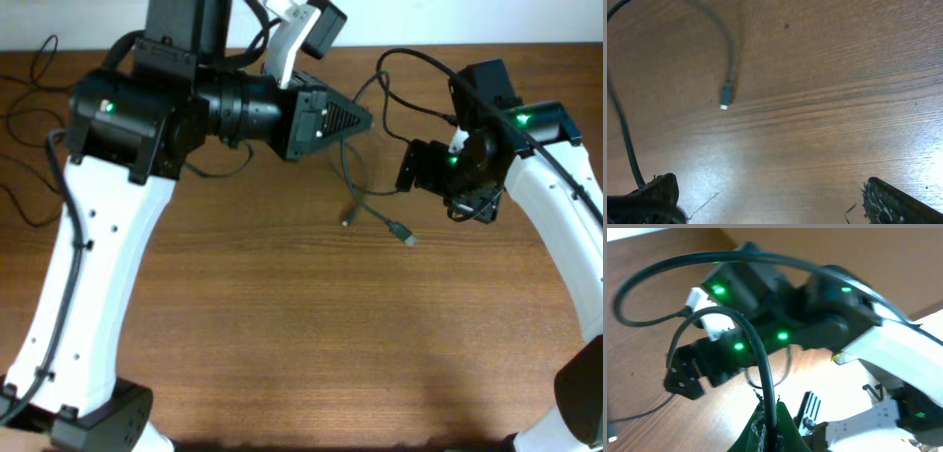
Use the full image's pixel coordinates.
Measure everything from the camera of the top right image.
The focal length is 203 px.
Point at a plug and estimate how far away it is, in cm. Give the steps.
Location: (725, 98)
Edge pixels: (725, 109), (727, 80)
Apparent size = sqrt((727 - 725)^2 + (109 - 80)^2) = 29 px
Real size ≈ 4.0 cm
Distance from the camera = focal length * real size / apparent size = 203 * 4.0 / 29 = 28.0 cm
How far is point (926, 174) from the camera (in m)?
0.23
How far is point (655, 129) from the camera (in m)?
0.33
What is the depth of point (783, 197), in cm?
29.6
